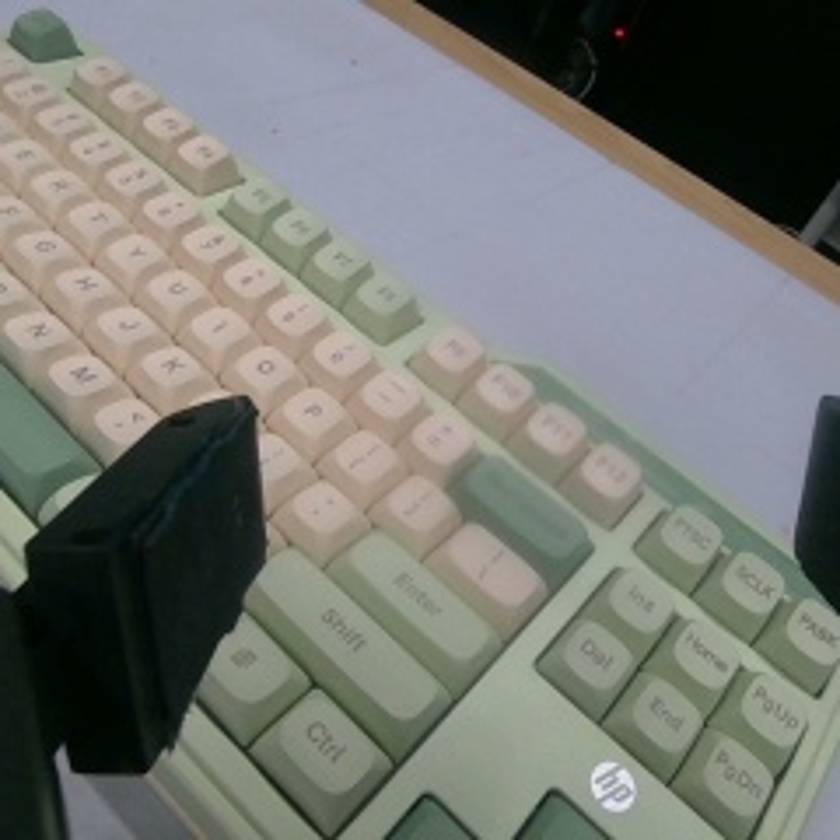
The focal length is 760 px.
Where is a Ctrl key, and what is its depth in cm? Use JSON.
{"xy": [316, 754], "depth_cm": 14.4}
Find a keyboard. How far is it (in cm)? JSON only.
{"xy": [537, 656], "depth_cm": 17.6}
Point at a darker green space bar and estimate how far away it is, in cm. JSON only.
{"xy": [5, 428], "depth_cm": 17.2}
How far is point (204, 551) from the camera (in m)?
0.080
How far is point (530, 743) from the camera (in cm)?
16.2
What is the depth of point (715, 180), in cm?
169.8
